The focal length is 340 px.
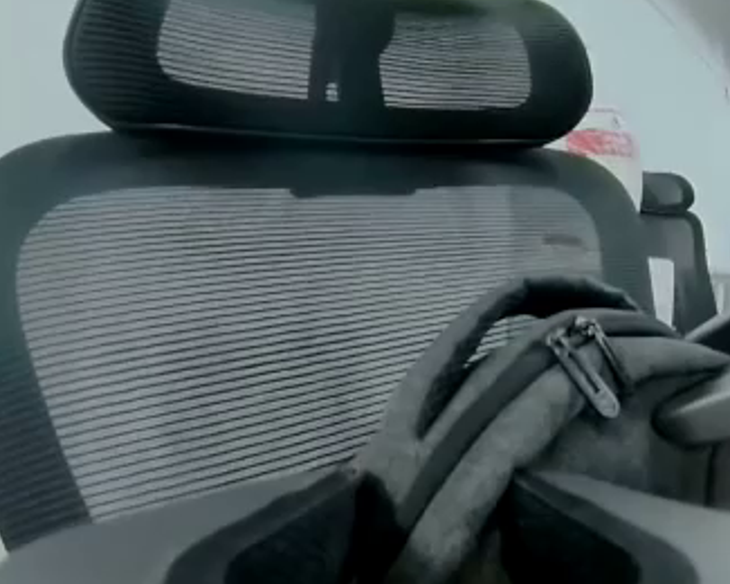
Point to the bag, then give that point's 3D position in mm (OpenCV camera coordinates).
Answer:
(484, 477), at (30, 48, 77)

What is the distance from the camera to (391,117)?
0.222 metres

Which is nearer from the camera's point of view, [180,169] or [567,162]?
[180,169]

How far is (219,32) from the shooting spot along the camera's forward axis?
0.187 metres

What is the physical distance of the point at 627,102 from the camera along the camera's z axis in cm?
93.1

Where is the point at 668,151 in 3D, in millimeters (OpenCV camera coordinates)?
(1256, -630, 1044)

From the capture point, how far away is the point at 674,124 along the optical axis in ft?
3.554

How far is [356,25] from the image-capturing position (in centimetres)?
21.8

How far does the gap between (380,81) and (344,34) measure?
0.045m

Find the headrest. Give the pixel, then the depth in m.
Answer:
(322,48), 0.212 m

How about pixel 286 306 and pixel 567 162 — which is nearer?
pixel 286 306

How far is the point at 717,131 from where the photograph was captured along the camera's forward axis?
1.332 m

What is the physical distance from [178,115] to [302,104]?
0.245ft

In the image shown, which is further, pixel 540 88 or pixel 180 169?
pixel 540 88

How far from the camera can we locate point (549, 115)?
0.762ft

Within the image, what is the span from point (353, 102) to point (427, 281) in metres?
0.132

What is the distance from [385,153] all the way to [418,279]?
0.295 ft

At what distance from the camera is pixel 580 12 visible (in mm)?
842

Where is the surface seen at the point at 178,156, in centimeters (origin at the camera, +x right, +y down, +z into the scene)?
(-11.1, -8.0, 18.8)
